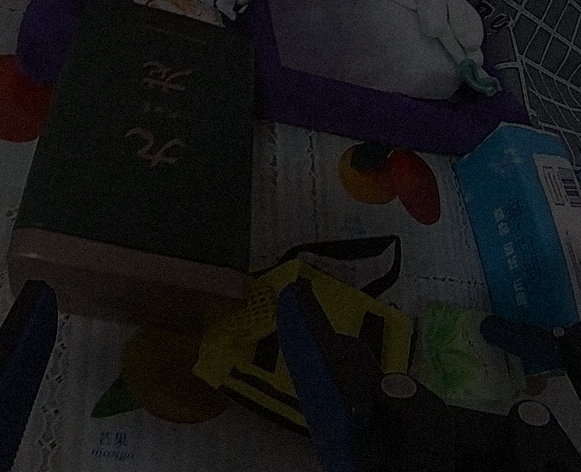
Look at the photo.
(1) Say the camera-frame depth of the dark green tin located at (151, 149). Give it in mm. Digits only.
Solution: 157
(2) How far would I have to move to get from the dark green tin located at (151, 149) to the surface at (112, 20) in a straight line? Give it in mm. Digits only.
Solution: 63
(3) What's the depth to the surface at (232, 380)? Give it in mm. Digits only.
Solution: 186
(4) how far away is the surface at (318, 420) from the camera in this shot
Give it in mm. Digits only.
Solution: 91
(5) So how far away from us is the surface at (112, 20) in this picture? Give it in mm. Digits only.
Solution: 171
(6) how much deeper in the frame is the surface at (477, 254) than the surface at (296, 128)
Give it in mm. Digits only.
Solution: 43
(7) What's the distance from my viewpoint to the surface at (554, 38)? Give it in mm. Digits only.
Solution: 446
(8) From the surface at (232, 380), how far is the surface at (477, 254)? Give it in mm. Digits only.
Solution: 207
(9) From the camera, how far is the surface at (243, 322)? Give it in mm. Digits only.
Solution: 191
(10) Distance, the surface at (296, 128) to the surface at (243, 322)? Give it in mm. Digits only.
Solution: 131
